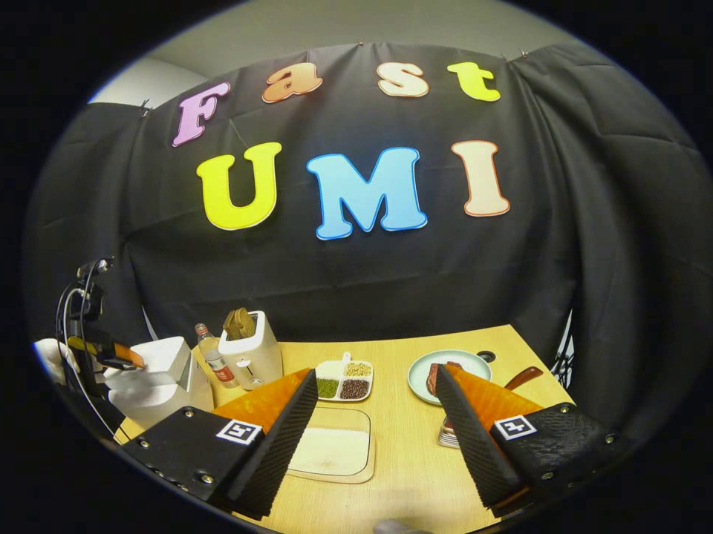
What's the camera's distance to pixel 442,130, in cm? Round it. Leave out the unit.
64
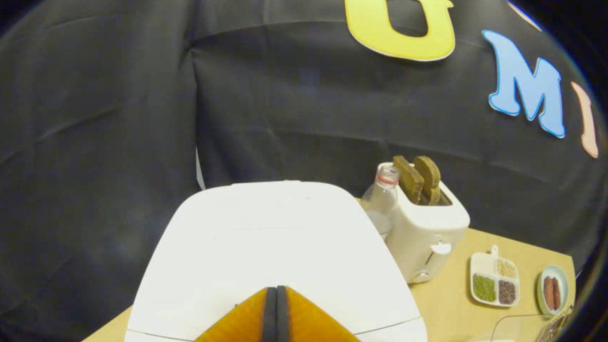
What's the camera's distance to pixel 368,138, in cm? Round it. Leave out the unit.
66
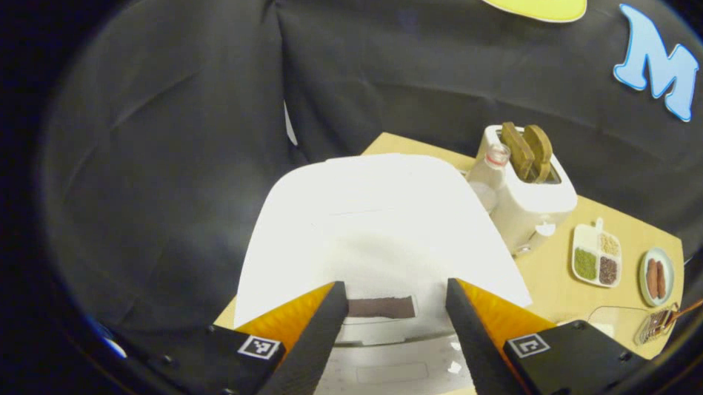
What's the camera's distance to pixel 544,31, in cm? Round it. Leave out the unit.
20
